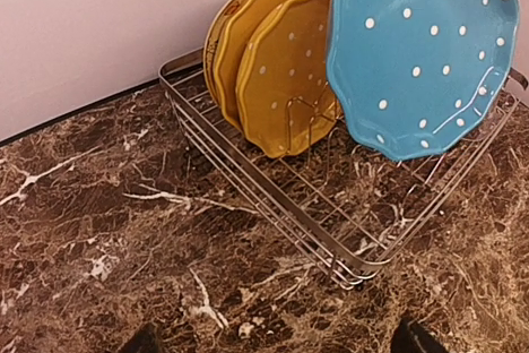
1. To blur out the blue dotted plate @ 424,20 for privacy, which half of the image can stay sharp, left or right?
left
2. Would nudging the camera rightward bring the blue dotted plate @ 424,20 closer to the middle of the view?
yes
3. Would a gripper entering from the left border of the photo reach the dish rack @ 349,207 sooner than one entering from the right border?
no
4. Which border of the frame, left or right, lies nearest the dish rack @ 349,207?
right
